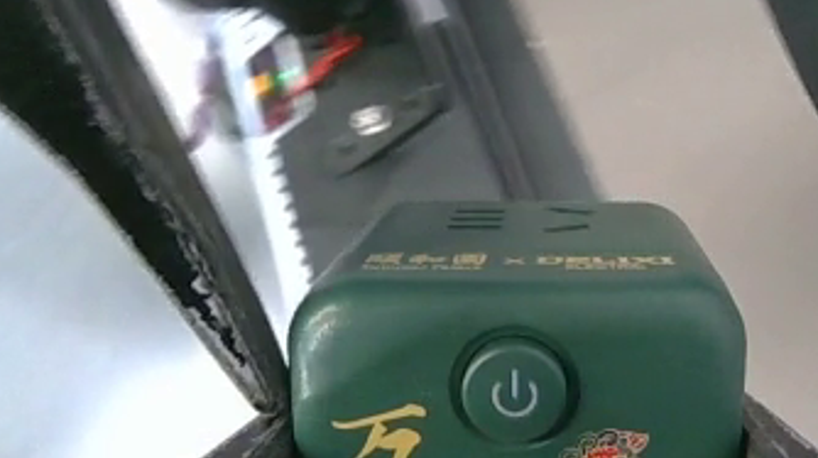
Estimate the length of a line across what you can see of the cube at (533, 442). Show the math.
Physical size ≈ 5.5 cm
Endpoints: (297, 442), (740, 442)
Size in the image = 740 - 297 = 443 px
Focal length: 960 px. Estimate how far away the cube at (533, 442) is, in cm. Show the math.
Distance = focal length · physical size / size in the image = 960 · 5.5 / 443 = 11.9 cm
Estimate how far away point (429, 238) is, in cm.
13.4
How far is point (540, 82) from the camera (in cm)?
42.8
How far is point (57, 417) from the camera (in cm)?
55.7
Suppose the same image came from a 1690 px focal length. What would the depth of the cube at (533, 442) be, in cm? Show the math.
Distance = focal length · physical size / size in the image = 1690 · 5.5 / 443 = 21.0 cm
